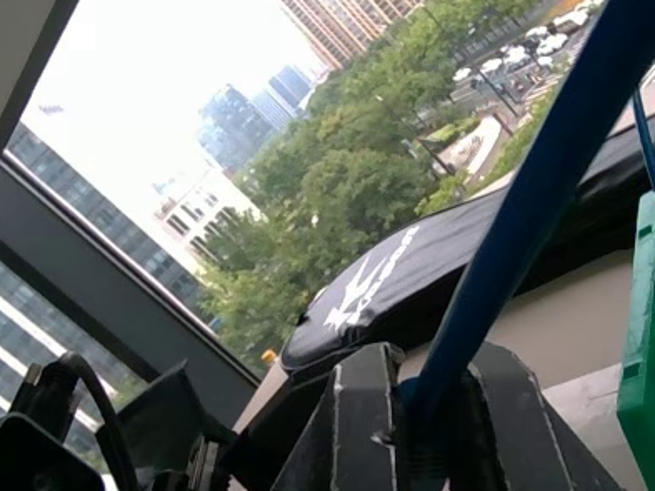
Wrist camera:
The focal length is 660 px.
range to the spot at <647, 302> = 25.1 centimetres
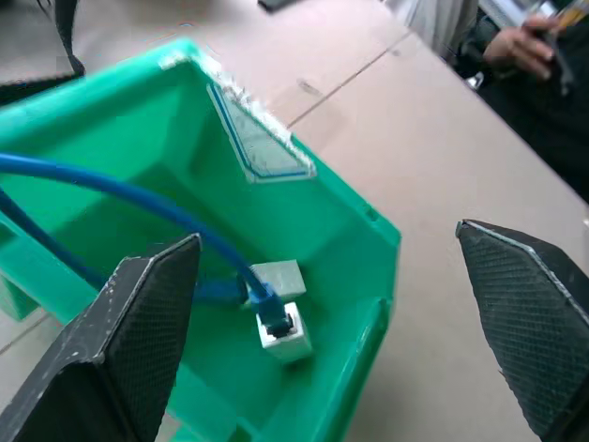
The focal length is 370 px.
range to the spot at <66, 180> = 9.4 centimetres
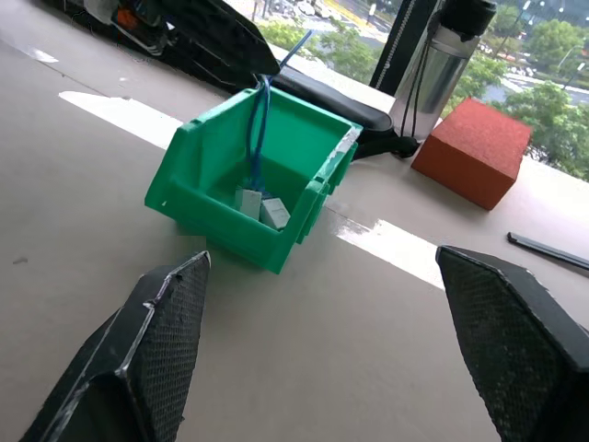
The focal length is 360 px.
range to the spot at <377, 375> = 25.0 centimetres
